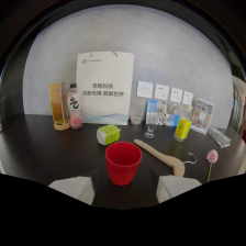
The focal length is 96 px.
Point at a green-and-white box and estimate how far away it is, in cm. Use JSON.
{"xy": [108, 134], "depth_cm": 31.6}
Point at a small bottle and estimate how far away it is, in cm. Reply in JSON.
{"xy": [74, 109], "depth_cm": 37.4}
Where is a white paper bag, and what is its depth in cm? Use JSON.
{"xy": [104, 83], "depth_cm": 38.8}
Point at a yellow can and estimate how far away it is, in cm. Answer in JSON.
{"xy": [182, 129], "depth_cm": 35.9}
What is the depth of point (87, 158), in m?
0.268
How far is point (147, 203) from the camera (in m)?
0.151
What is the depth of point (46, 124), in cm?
41.9
